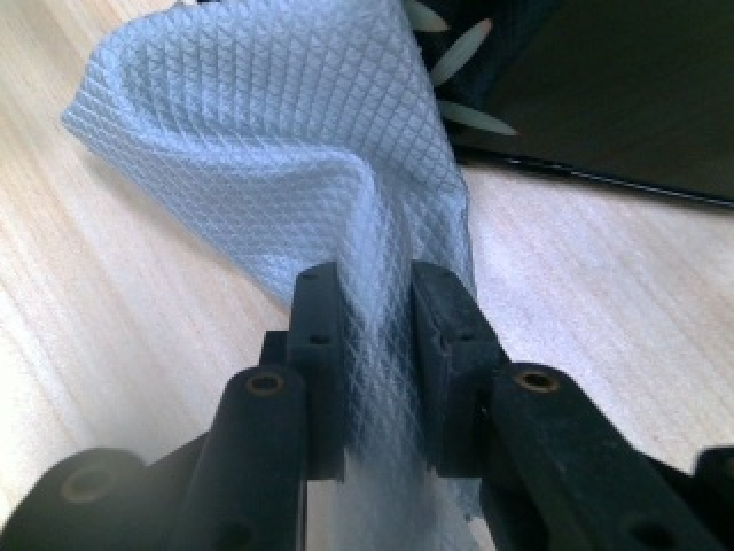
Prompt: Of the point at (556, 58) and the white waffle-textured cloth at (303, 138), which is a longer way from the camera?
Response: The point at (556, 58)

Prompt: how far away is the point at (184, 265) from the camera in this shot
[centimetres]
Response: 11.9 centimeters

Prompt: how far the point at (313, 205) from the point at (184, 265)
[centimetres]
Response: 4.4 centimeters

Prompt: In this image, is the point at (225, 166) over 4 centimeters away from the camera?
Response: Yes

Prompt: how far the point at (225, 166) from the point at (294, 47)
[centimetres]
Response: 2.4 centimeters

